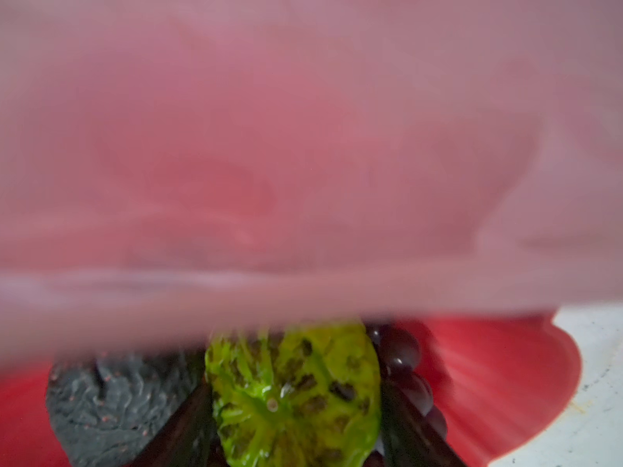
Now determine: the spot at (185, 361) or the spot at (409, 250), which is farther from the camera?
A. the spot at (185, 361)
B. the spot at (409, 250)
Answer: B
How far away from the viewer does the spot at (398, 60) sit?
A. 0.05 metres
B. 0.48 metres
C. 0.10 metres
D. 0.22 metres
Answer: C
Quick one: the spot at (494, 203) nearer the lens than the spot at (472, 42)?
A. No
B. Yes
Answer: A
